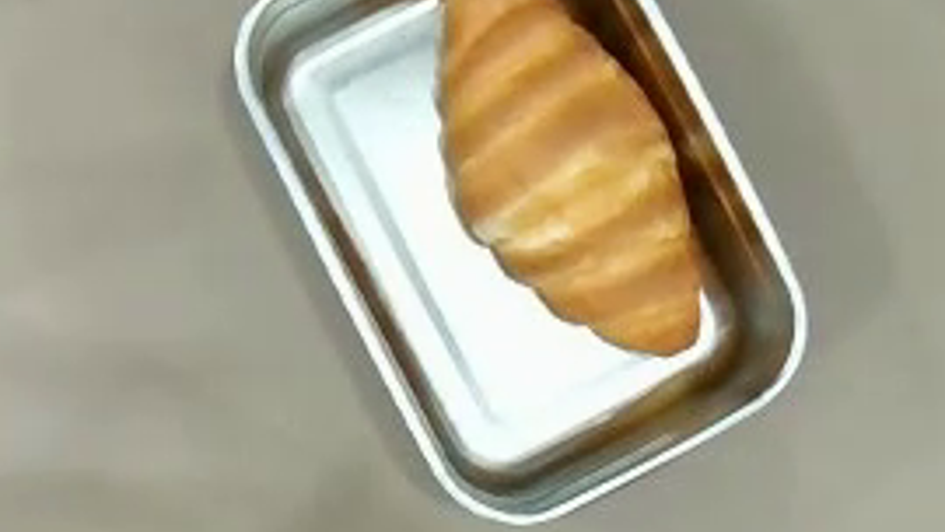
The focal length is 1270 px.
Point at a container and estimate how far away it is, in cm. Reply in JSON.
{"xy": [533, 414], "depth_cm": 42.7}
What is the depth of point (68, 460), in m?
0.428
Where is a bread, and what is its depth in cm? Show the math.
Pixel: (554, 141)
Endpoints: (445, 45), (698, 311)
Apparent size = sqrt((698 - 445)^2 + (311 - 45)^2) = 367 px
Actual size: about 12.0 cm
Depth = focal length * actual size / apparent size = 1270 * 12.0 / 367 = 41.5 cm
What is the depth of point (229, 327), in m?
0.432
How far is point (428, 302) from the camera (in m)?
0.430
